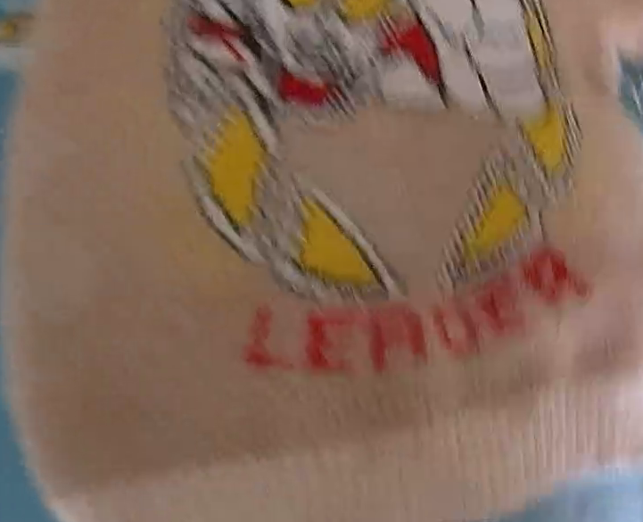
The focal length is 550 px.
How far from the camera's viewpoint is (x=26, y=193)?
151 mm

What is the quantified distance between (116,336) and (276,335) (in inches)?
1.96

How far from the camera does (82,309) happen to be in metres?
0.153

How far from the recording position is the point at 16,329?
14.6cm

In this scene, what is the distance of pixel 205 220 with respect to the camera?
0.167m

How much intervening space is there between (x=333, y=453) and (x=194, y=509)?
4.9cm

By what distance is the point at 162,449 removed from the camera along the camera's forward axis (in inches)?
6.09

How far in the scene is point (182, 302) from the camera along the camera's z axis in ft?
0.533

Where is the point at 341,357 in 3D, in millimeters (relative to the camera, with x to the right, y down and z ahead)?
(6, 30, 173)

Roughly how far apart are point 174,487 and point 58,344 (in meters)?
0.056

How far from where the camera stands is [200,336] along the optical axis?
0.533 ft

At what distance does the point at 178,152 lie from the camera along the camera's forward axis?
16.6 centimetres

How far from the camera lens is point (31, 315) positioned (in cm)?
14.8

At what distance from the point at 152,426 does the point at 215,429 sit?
0.020 metres

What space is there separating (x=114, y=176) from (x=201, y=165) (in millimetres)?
28

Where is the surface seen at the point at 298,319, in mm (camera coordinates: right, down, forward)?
(-7, 18, 171)

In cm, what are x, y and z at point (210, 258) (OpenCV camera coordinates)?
(-3.4, -0.2, 16.6)

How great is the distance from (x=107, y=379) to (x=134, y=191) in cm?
5.6
